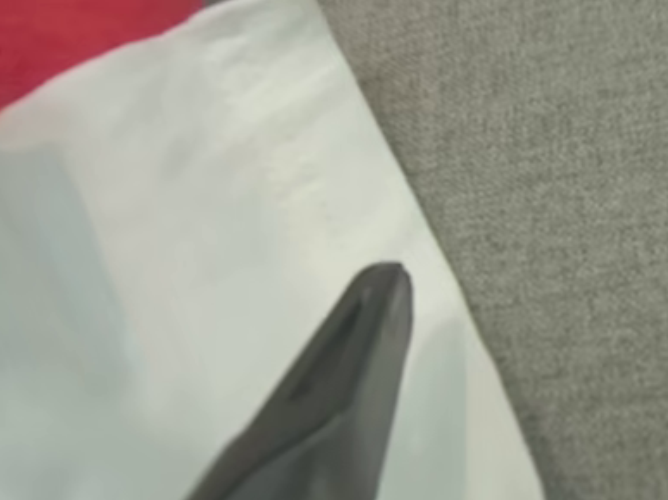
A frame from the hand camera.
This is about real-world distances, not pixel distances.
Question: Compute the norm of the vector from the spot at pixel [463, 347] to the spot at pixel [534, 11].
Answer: About 5.9 centimetres.

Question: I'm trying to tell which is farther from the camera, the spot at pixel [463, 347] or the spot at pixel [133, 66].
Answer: That would be the spot at pixel [133, 66].

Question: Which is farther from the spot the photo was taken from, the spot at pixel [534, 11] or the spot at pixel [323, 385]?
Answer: Looks like the spot at pixel [534, 11].

